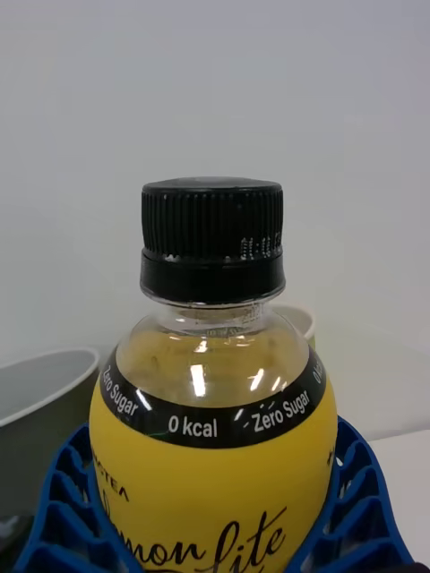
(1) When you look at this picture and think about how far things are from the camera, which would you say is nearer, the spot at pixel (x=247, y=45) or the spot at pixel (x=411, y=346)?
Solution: spot at pixel (x=247, y=45)
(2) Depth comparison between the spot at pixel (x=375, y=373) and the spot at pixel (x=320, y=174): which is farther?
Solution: spot at pixel (x=375, y=373)
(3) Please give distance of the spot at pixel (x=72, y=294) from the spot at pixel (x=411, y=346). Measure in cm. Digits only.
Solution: 44.4
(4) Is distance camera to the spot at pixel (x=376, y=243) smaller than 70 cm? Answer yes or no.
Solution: yes
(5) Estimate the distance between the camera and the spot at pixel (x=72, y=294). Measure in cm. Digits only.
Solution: 43.8
